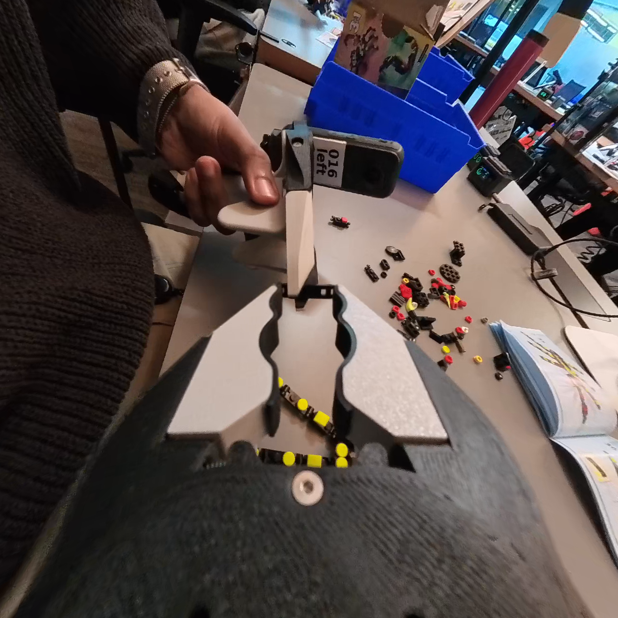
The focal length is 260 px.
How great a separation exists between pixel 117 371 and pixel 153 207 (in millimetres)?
1179

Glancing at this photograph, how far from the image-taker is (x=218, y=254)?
0.249 metres

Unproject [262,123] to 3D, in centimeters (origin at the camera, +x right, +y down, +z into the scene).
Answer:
(-7.6, -30.0, 41.9)

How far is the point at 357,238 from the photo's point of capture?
342 millimetres

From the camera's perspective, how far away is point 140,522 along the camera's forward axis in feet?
0.148

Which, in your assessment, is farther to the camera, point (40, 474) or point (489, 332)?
point (489, 332)

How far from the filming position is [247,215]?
0.534 ft

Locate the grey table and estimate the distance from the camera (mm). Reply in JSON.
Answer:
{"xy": [384, 227], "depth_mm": 378}

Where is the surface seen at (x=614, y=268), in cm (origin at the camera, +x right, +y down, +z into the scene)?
(175.3, -23.0, 148.6)

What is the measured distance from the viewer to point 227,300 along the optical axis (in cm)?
22.5

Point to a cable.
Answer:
[532,263]

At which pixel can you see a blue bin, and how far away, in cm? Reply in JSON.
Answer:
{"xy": [384, 110], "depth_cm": 40.1}

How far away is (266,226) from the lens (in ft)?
0.514

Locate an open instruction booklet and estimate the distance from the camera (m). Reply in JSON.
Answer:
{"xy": [551, 384], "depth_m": 0.274}

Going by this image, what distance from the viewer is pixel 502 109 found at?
261.0 cm

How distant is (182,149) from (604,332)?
66.3cm

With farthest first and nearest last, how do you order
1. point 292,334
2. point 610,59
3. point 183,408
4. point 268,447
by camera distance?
point 610,59, point 292,334, point 268,447, point 183,408

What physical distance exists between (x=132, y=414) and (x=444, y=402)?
0.274 feet

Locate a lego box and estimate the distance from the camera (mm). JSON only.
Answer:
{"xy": [384, 43], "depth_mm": 411}

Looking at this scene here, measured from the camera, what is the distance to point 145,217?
98.8 centimetres

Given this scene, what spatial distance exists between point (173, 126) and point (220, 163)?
0.052 meters

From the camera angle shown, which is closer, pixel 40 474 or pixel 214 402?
pixel 214 402
